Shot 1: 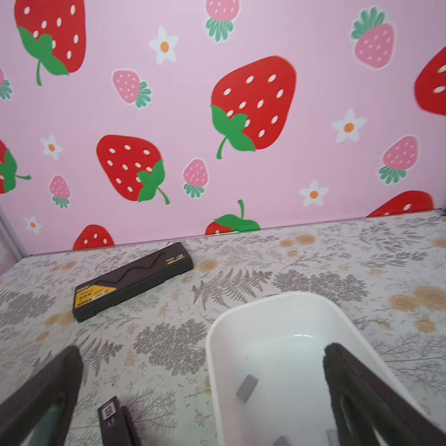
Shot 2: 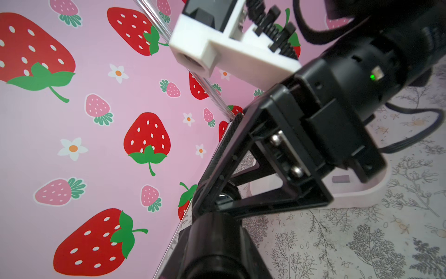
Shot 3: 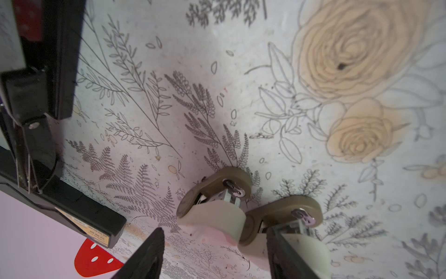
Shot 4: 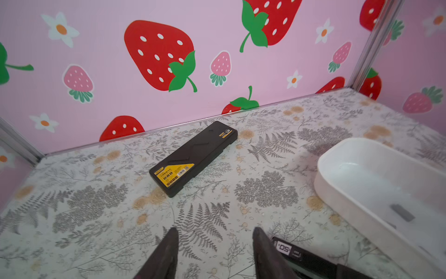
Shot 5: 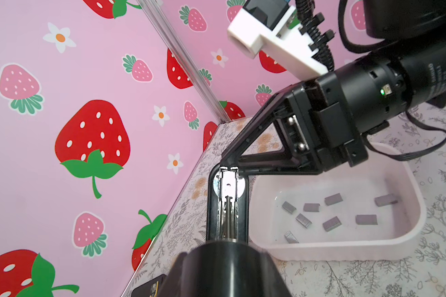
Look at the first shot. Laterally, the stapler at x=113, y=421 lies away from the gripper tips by 94 mm left.
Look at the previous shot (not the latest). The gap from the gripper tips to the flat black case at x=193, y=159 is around 303 mm.
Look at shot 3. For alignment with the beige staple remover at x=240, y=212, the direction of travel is right.
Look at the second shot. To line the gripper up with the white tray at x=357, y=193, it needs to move 217 mm right.
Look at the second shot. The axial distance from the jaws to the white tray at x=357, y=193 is 118 mm.
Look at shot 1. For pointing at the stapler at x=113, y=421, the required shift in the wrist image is down.
